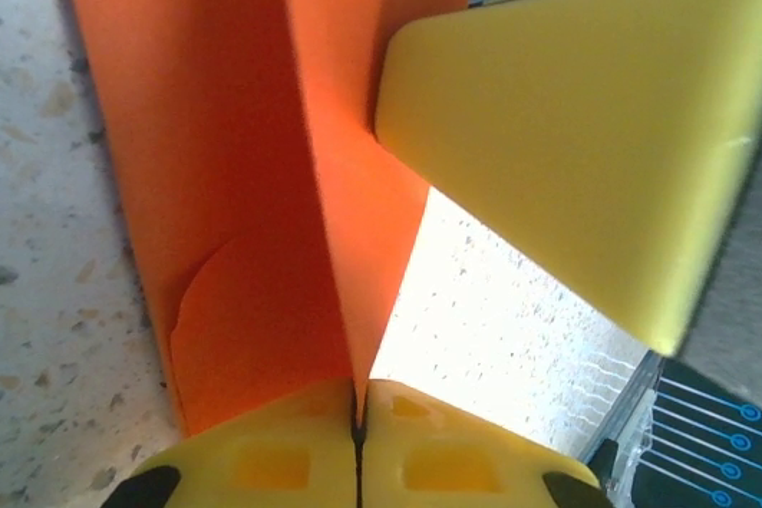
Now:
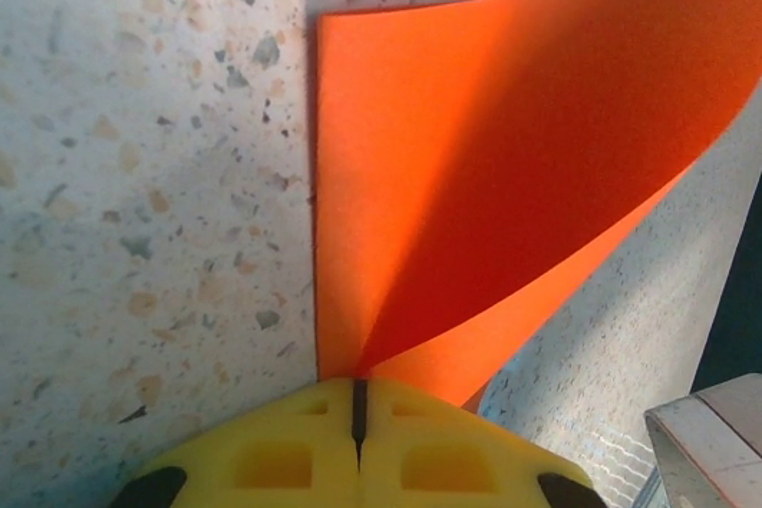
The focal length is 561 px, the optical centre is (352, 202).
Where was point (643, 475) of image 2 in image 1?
[622, 377]
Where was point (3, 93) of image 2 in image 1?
out of view
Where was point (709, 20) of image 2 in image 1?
out of view
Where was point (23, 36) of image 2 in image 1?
out of view
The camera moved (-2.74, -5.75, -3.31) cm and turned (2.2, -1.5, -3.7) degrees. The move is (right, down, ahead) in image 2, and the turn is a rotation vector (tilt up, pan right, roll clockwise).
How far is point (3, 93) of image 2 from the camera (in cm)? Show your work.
Same point in image 1: out of view, so can't triangulate
Depth by eye ≈ 4.6 cm
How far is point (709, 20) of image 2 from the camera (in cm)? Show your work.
Same point in image 1: out of view, so can't triangulate
Depth by eye ≈ 10.5 cm
